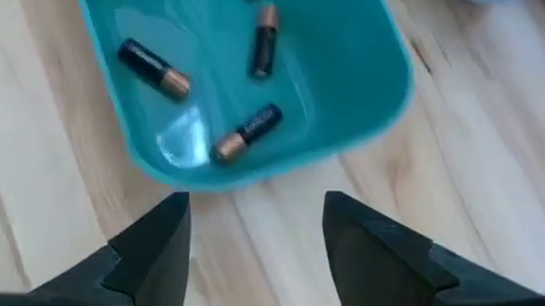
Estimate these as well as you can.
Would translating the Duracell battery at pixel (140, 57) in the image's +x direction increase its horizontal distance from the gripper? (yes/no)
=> No.
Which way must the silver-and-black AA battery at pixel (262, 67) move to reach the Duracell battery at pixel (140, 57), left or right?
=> Left.
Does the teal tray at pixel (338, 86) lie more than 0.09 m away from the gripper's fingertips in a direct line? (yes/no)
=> Yes.
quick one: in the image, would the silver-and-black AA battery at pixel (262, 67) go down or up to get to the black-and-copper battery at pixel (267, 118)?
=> Down.
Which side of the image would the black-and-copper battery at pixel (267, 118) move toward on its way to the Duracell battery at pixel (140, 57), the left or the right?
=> Left.
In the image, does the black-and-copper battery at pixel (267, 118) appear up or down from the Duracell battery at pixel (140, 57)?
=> Down.
